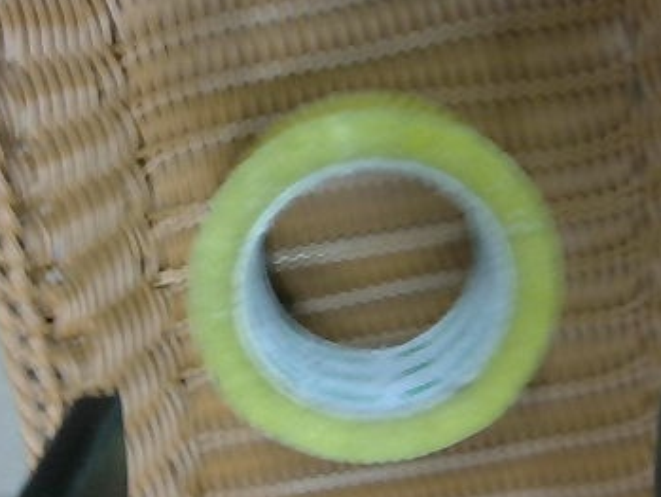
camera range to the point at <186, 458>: 32 centimeters
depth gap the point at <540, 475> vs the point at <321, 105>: 5 centimeters
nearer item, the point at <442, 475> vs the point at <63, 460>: the point at <63, 460>
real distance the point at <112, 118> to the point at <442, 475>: 17 centimeters
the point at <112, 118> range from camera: 28 centimeters
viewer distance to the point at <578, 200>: 29 centimeters
